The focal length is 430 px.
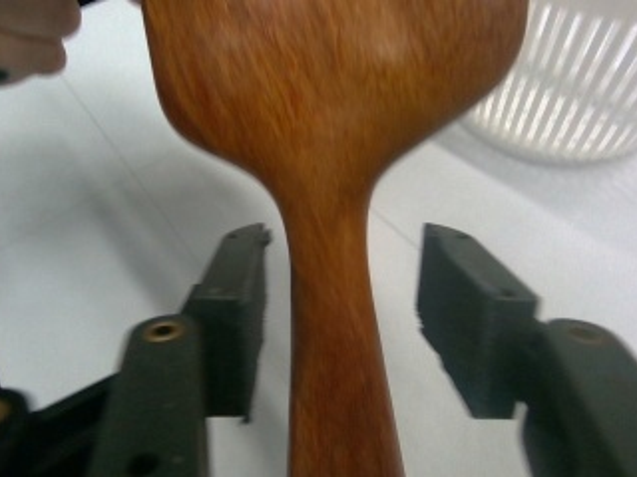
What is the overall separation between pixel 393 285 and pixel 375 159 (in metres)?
0.12

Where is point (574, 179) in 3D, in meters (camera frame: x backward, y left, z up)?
(-0.240, -0.139, 0.032)

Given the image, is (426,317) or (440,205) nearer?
(426,317)

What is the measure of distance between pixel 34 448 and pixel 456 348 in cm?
7.4

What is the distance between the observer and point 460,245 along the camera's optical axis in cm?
9.4

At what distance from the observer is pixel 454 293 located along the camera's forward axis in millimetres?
87

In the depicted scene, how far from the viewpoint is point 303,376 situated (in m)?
0.09

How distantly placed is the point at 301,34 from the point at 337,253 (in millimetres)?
46

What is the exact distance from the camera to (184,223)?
0.25m

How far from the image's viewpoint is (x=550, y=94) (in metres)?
0.21

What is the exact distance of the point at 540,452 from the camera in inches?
2.75

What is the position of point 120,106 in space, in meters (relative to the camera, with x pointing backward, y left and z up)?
(-0.318, 0.149, 0.099)

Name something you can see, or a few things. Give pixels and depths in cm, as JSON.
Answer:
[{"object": "handle", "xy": [331, 328], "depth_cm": 8.8}]

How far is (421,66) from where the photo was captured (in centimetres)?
9.3

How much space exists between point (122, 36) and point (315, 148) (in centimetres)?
36.7

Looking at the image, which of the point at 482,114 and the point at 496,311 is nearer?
the point at 496,311

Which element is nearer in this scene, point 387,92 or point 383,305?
point 387,92

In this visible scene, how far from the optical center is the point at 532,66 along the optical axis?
0.21 metres
